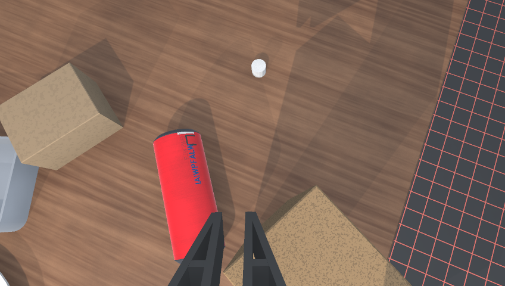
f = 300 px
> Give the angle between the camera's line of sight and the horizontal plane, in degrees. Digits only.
77
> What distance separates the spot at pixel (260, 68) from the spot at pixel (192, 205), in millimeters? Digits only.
183
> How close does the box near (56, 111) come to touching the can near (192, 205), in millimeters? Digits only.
59
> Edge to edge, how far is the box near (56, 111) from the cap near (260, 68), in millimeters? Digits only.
175
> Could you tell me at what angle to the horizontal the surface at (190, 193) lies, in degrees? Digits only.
17
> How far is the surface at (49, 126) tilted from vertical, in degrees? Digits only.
90
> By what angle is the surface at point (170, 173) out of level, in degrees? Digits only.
17
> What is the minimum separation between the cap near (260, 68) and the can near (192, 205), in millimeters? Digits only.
103
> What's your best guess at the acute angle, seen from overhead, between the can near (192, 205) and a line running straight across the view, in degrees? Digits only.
76
